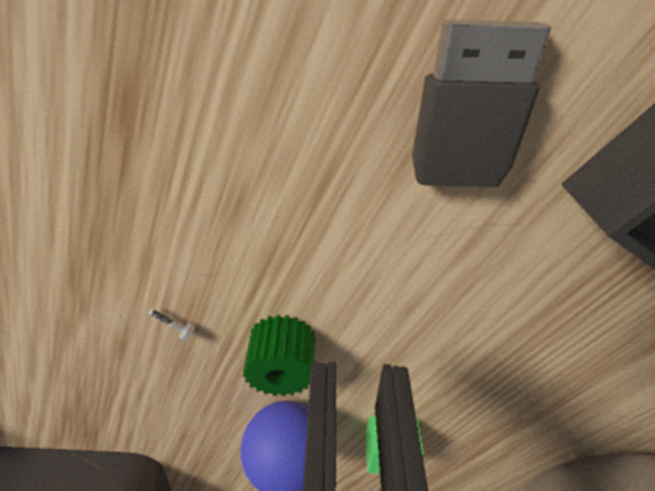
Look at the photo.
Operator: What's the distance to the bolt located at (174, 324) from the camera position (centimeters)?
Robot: 15 centimeters
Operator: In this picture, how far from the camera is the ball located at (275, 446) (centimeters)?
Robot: 16 centimeters
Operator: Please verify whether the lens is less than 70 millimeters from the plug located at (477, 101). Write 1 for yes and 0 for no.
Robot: 0
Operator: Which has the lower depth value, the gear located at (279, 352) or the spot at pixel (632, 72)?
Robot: the spot at pixel (632, 72)
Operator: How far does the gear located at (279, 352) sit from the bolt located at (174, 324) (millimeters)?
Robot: 43 millimeters
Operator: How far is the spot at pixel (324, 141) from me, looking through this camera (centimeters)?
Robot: 11 centimeters
